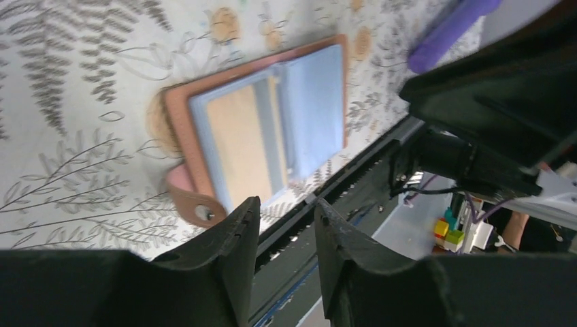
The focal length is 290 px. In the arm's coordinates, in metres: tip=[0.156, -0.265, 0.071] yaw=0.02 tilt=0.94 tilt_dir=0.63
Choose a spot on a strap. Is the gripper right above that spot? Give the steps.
Strap: at (194, 201)
Where the gripper would land: (224, 176)
Error right in the picture ≈ -0.034 m
Error up in the picture ≈ 0.005 m, ignoring height (the point only appears below the landing spot because of the viewpoint)
Picture right, in the arm's axes = (cos(yaw), sin(yaw)) = (cos(0.02), sin(0.02)) = (1.000, 0.020)
Picture up, in the arm's axes = (-sin(yaw), cos(yaw)) = (-0.020, 1.000)
Move = error right · picture right + error up · picture up = -0.034 · (1.000, 0.020) + 0.005 · (-0.020, 1.000) = (-0.034, 0.004) m
New position = tip + move = (0.156, -0.265) + (-0.034, 0.004) = (0.122, -0.261) m
Length of the move = √((-0.034)² + 0.004²) = 0.034 m
Lined up (within 0.02 m)? 0.034 ≥ 0.02, so no
